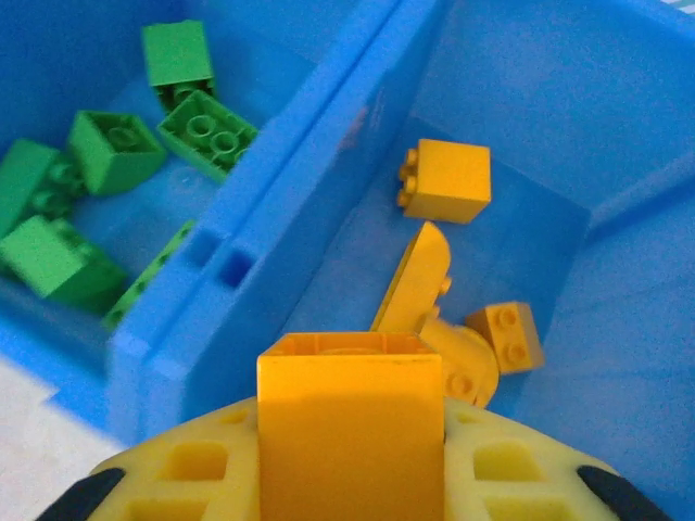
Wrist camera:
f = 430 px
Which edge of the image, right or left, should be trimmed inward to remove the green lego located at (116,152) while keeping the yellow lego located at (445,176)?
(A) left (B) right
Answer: A
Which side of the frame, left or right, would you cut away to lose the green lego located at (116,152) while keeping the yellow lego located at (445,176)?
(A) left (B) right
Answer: A
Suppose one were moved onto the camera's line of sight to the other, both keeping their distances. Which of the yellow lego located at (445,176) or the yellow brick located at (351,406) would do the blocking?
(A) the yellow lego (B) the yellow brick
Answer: B
